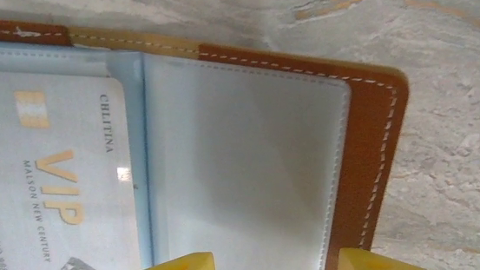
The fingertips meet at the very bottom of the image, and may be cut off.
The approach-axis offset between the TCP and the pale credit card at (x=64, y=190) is 2.2 centimetres.
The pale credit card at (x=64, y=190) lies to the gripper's left.
